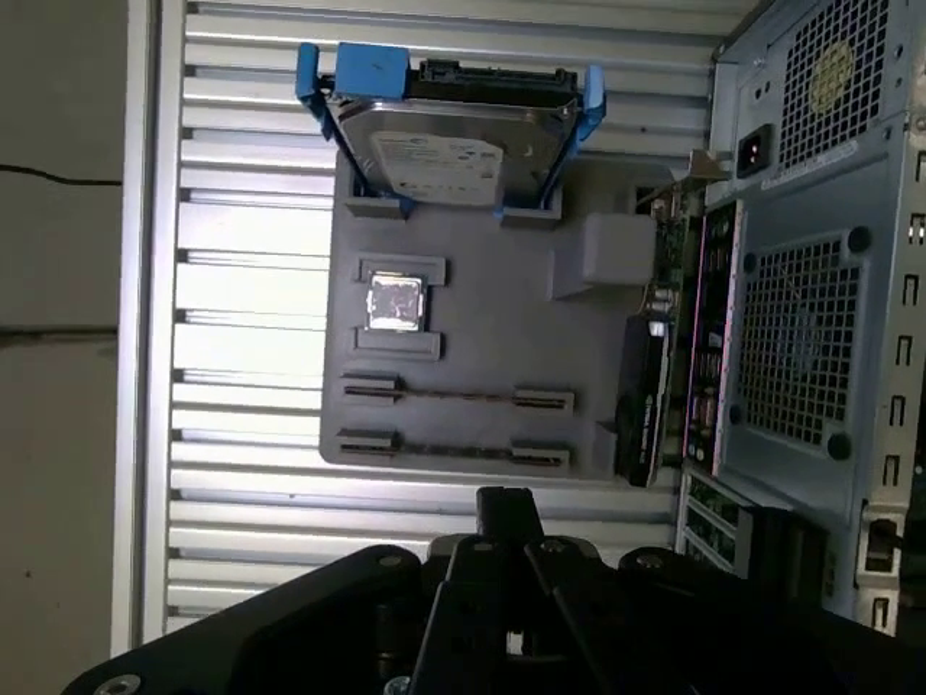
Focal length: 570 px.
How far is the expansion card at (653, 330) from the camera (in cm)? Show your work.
Physical size ≈ 15.6 cm
Endpoints: (640, 484), (666, 188)
Size in pixels = √((666 − 640)² + (484 − 188)²) = 297 px
Distance from the camera = focal length × physical size / size in pixels = 570 × 15.6 / 297 = 29.9 cm
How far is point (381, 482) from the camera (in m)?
0.380
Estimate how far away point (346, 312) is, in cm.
36.2
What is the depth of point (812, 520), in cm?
23.6
